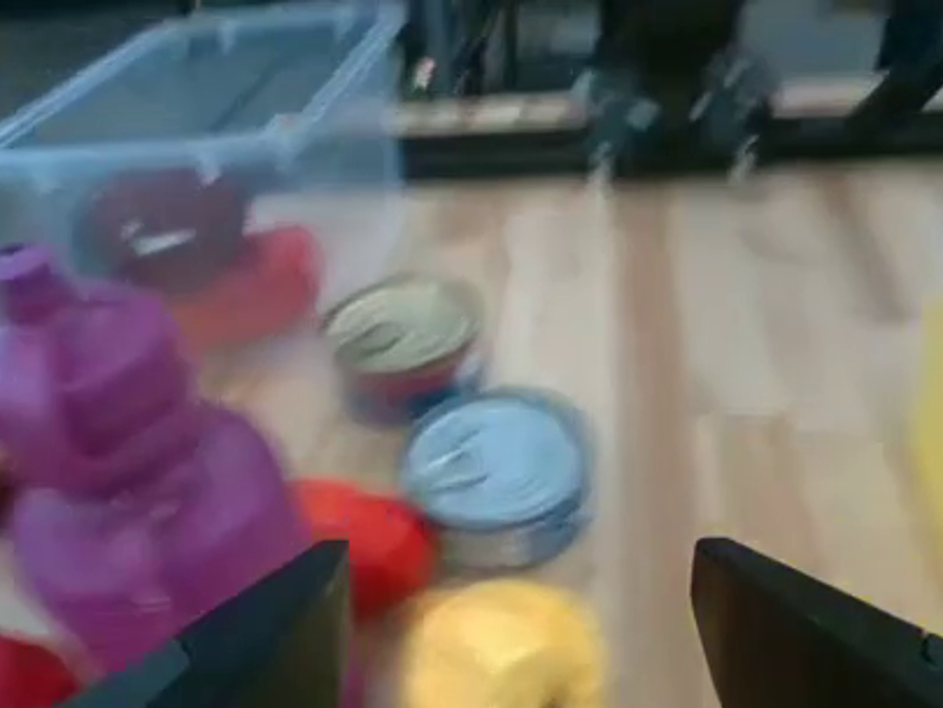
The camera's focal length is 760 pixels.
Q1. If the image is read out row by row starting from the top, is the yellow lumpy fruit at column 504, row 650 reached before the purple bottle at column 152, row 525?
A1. no

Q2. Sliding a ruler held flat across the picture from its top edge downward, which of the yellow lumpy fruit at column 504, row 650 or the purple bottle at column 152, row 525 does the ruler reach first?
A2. the purple bottle

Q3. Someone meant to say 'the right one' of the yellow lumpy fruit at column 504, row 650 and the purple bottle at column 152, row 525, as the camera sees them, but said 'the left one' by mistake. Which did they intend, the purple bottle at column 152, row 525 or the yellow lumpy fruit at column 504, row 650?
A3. the yellow lumpy fruit

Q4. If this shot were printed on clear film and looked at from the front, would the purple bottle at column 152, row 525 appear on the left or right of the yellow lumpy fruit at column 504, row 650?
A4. left

